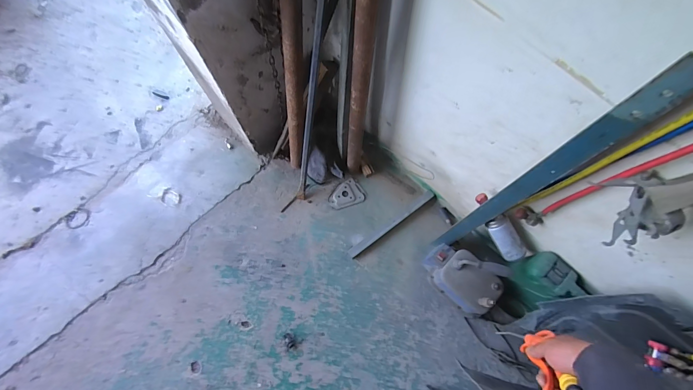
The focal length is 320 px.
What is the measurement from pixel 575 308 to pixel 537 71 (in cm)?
59.4

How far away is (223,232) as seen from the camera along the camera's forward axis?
3.783 feet

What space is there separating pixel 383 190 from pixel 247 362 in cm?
74.1

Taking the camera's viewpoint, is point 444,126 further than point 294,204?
No

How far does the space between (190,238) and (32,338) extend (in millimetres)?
570

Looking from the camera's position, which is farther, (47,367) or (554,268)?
(47,367)

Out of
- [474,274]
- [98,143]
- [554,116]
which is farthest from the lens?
[98,143]

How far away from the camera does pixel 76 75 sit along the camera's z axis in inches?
55.74

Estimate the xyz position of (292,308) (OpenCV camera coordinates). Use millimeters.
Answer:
(-180, 379, 1076)

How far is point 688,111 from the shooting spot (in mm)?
421

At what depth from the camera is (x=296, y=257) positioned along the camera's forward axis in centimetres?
112.7

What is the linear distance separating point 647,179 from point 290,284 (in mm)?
954

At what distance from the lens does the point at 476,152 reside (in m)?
0.847

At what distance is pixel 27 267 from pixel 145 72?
0.881 m

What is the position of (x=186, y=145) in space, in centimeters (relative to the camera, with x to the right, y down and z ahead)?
(-63.5, -19.8, 127.8)

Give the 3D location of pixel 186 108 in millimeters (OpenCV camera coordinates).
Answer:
(-667, -362, 1341)

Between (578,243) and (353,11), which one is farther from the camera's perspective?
(578,243)

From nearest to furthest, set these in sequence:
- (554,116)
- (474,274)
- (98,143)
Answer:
1. (554,116)
2. (474,274)
3. (98,143)

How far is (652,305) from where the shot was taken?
666 millimetres

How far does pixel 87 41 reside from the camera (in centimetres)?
150.0

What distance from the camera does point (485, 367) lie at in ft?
3.437

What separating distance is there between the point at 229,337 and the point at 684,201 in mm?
1146

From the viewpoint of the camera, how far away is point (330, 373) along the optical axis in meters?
1.025
